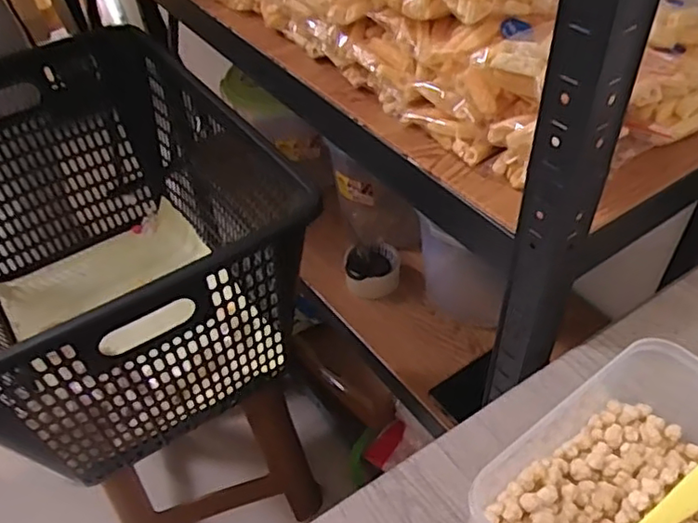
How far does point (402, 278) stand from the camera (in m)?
0.964

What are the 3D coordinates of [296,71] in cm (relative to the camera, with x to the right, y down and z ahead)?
(-6.1, -21.7, 73.1)

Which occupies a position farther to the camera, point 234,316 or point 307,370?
point 307,370

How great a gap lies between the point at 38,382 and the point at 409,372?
479 mm

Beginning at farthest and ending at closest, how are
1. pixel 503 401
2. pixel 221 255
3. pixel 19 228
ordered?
pixel 19 228 → pixel 221 255 → pixel 503 401

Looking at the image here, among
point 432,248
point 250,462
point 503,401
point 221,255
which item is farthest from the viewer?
point 250,462

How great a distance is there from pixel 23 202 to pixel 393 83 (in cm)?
74.5

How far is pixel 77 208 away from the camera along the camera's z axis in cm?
109.6

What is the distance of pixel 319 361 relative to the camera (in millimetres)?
1312

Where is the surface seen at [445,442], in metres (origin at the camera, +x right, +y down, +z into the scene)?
(0.075, 0.140, 0.455)

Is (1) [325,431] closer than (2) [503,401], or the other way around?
(2) [503,401]

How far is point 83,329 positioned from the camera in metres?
0.541

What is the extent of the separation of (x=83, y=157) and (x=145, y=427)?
1.837 ft

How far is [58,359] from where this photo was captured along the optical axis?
54.9cm

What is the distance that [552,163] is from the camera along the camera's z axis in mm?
421

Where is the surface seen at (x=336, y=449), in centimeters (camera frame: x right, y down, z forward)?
(-2.6, 40.9, 128.2)

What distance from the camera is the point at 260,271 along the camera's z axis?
2.145 ft

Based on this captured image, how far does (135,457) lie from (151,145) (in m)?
0.580

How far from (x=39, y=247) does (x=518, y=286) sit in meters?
0.898

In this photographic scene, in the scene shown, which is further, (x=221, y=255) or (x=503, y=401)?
(x=221, y=255)

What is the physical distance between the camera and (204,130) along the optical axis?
1077 millimetres

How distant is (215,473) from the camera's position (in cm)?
139.3

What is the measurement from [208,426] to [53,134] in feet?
2.244
